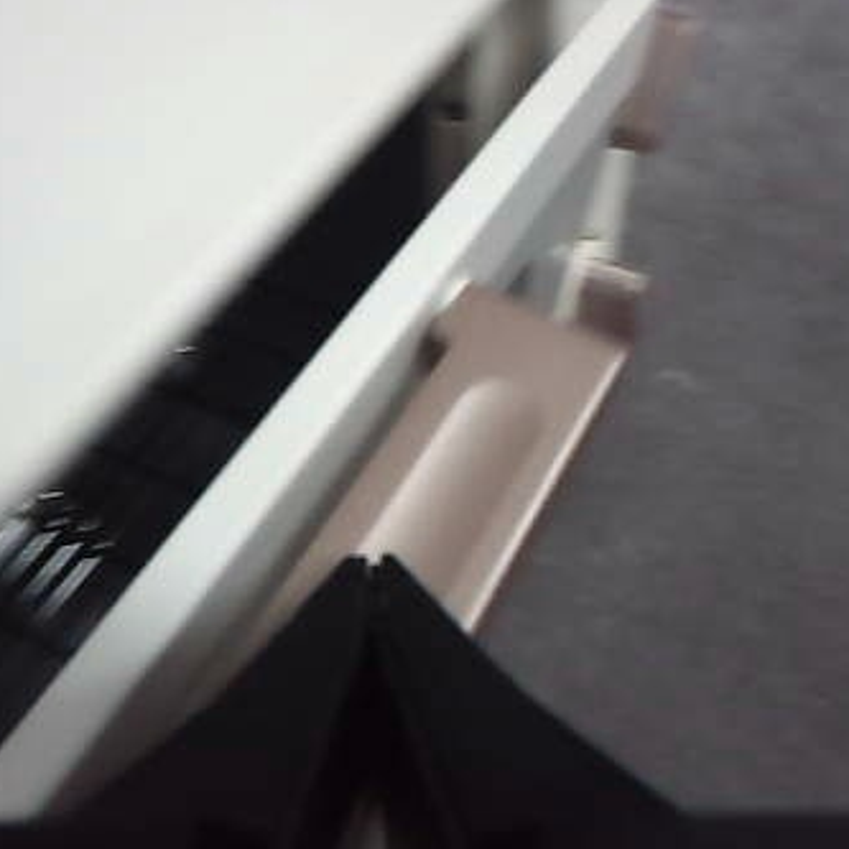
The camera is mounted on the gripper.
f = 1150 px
1. How far forward, along the gripper's axis, is the bar handle seen at (516,442) from the tips of the jaws? Answer in a sentence.
Along the tool axis, the bar handle seen at (516,442) sits beyond the tool tip by 3.2 centimetres.
2. How should I move, left or right, to get my gripper in line with the bar handle seen at (516,442)? Answer in a sentence.
Horizontally, the bar handle seen at (516,442) is offset from the gripper to the right.
